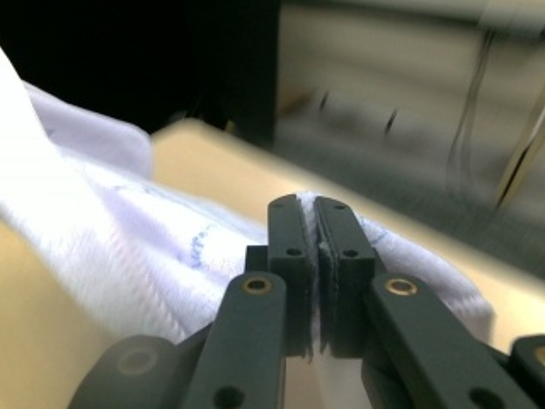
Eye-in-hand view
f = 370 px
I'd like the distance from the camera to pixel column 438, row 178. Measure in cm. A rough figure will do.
157 centimeters
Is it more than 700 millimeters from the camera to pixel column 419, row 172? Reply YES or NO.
YES
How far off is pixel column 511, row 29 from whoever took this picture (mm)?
1067 millimeters
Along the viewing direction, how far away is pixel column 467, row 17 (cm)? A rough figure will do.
112 centimeters
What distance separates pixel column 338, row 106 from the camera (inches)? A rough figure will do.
82 inches
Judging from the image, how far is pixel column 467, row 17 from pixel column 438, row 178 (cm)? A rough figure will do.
65 centimeters
